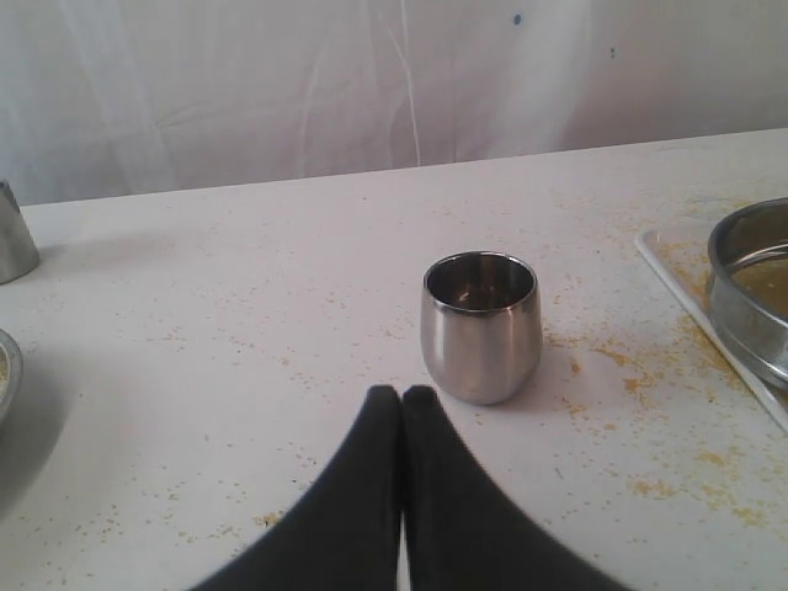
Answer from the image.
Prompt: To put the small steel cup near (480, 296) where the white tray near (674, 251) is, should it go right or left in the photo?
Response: right

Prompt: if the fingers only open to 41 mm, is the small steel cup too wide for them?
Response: yes

